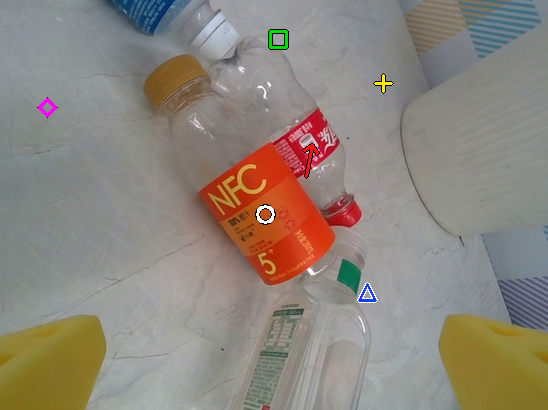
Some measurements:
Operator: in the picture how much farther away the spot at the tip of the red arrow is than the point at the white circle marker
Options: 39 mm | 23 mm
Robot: 39 mm
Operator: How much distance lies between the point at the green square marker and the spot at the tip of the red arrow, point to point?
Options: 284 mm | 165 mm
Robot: 165 mm
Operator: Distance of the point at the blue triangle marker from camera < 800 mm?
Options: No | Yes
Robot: Yes
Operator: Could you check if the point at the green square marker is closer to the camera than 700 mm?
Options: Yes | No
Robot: Yes
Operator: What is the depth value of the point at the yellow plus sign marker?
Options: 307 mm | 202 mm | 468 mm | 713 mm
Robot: 468 mm
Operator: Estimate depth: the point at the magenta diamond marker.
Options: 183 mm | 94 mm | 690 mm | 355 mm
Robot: 183 mm
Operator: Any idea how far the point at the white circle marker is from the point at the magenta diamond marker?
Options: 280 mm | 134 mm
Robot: 134 mm
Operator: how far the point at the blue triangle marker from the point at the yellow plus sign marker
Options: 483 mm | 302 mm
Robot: 302 mm
